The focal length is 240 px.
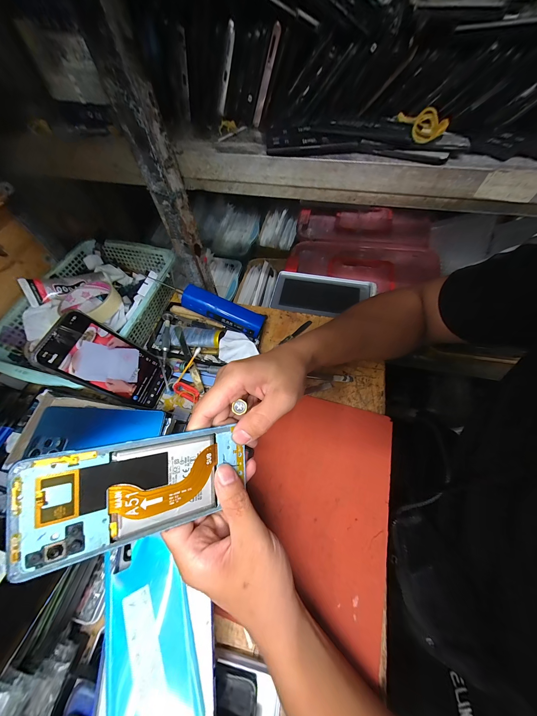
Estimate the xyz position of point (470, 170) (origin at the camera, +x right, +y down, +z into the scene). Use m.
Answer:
(0.181, -0.168, 0.216)

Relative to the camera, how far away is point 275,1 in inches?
7.64

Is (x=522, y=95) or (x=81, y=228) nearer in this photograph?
(x=522, y=95)

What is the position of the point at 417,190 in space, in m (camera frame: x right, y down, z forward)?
(0.148, -0.166, 0.239)

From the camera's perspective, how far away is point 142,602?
0.741 feet

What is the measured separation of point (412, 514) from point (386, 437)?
107 millimetres

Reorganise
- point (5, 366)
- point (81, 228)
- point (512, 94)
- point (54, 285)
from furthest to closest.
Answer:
point (81, 228) > point (54, 285) > point (5, 366) > point (512, 94)

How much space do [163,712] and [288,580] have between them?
0.14m

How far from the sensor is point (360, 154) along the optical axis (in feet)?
0.77

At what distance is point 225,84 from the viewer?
0.25 meters

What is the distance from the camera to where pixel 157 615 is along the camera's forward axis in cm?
22.3

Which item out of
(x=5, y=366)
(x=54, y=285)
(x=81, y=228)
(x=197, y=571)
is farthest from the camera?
(x=81, y=228)

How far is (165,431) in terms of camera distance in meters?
0.30

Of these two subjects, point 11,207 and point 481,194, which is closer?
point 481,194

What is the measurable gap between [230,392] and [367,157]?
26.1cm

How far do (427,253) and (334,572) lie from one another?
22.06 inches

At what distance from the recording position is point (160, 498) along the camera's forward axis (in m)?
0.19

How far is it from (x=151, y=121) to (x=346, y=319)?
0.28m

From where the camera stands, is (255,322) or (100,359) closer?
(100,359)

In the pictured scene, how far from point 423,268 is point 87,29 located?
1.771 feet

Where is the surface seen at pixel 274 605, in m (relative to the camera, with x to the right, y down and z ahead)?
(0.005, 0.183, 0.178)

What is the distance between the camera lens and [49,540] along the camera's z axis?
6.03 inches

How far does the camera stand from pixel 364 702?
0.18 m
